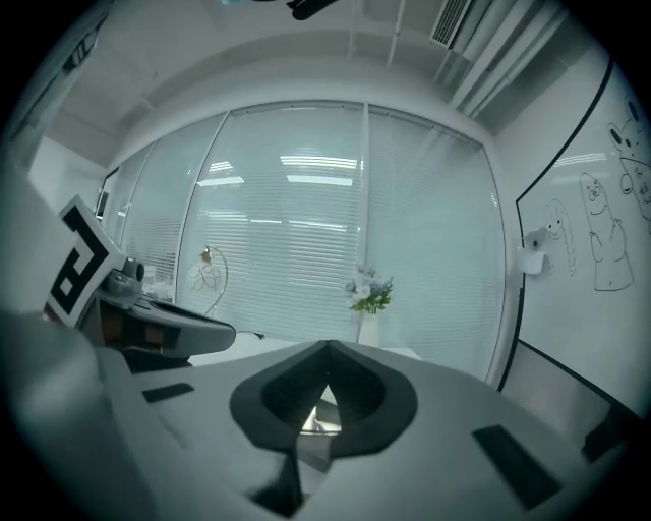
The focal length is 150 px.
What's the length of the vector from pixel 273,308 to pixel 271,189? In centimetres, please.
63.8
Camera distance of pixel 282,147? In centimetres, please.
80.4
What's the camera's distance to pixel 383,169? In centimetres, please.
77.7
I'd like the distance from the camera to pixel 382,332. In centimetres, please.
69.5
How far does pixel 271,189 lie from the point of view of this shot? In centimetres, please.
77.8
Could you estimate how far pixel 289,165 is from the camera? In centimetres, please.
79.0
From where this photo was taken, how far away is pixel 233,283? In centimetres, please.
73.7
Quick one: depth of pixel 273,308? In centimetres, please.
72.6
